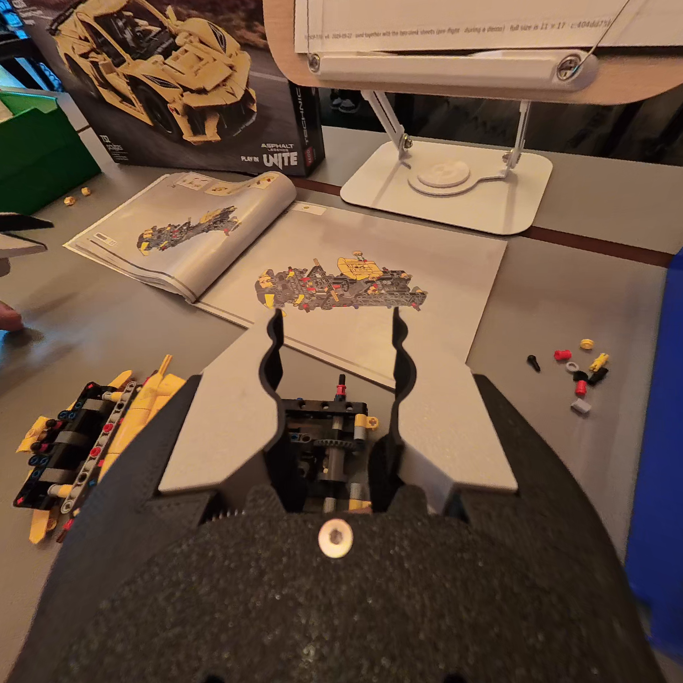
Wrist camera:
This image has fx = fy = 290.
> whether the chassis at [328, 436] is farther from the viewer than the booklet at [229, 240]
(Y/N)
N
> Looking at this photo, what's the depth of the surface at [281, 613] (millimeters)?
41 millimeters
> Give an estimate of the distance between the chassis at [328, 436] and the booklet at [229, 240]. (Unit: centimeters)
23.8 centimeters
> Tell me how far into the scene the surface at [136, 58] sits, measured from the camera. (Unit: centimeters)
35.7 centimeters
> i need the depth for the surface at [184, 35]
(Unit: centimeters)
32.1 centimeters
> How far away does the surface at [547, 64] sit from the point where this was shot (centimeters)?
17.4 centimeters
